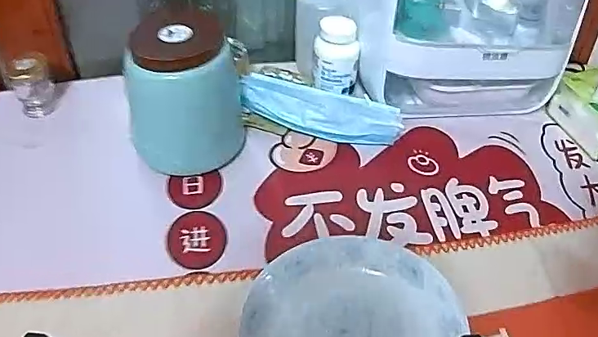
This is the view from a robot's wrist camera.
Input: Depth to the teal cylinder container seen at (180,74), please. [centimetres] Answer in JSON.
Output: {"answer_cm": 41.6}
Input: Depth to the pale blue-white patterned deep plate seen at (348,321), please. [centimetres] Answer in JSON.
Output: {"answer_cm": 38.8}
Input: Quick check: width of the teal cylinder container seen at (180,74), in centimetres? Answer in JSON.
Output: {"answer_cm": 10.4}
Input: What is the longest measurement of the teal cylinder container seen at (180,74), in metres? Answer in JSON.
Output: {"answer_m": 0.161}
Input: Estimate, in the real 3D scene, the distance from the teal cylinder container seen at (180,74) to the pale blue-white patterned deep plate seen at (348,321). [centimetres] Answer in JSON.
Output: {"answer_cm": 24.7}
